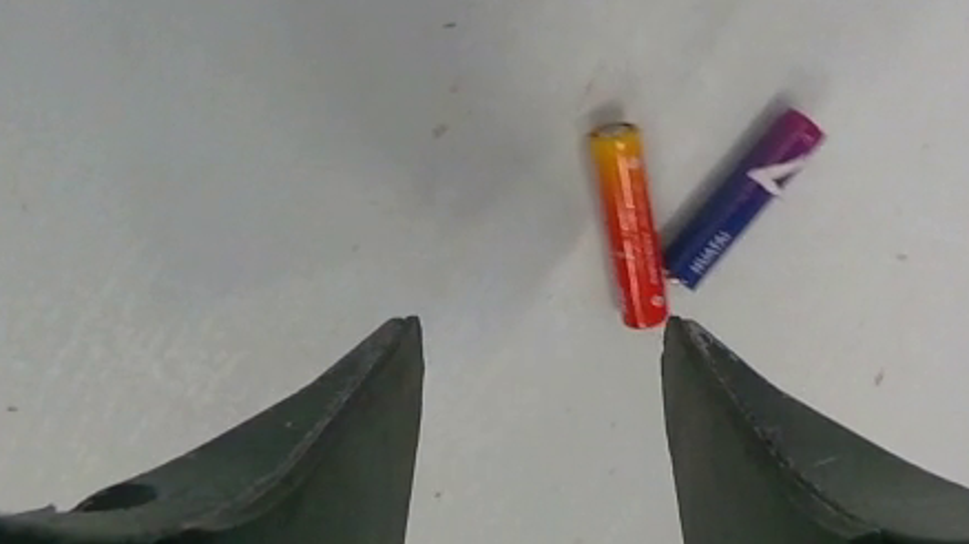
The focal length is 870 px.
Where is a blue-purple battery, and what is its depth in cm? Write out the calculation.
Location: (775, 158)
Endpoints: (672, 278), (810, 119)
Size in pixels = √((810 − 672)² + (278 − 119)²) = 211 px
Physical size ≈ 4.3 cm
Distance from the camera = focal length × physical size / size in pixels = 870 × 4.3 / 211 = 17.7 cm
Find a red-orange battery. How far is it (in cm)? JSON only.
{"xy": [618, 155], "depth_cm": 16.8}
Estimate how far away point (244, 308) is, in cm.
16.3
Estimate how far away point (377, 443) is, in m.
0.112
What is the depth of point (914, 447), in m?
0.233
